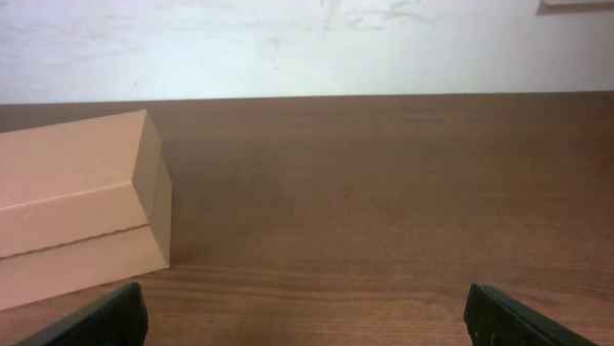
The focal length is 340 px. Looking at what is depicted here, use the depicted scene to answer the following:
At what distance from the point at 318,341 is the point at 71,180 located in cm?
21.9

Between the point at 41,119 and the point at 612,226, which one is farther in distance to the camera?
the point at 41,119

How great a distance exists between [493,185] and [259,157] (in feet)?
0.954

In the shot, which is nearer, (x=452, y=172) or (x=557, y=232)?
(x=557, y=232)

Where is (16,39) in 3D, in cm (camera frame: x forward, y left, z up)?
(58.3, 50.4, 23.0)

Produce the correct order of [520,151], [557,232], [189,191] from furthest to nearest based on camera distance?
1. [520,151]
2. [189,191]
3. [557,232]

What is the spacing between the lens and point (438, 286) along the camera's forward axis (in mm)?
279

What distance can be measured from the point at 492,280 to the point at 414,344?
0.312 ft

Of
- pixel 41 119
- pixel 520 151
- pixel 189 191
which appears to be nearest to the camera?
pixel 189 191

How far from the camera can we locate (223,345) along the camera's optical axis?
0.811 feet

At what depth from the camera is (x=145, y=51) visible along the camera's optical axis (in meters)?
0.585

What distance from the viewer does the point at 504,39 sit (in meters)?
0.545

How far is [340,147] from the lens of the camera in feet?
1.535

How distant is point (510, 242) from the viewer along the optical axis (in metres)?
0.315

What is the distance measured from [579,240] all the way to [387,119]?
0.293 meters

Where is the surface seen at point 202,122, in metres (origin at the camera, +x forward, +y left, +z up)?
(0.551, 0.171, 0.082)

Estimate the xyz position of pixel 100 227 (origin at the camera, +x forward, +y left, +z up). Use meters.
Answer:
(0.257, 0.158, -0.042)

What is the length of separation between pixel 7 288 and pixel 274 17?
1.577 ft

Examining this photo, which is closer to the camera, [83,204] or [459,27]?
[83,204]

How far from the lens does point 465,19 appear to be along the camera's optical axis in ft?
1.743

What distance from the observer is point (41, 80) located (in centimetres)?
62.4

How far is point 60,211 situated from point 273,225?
0.182 m

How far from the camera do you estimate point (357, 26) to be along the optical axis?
547 mm
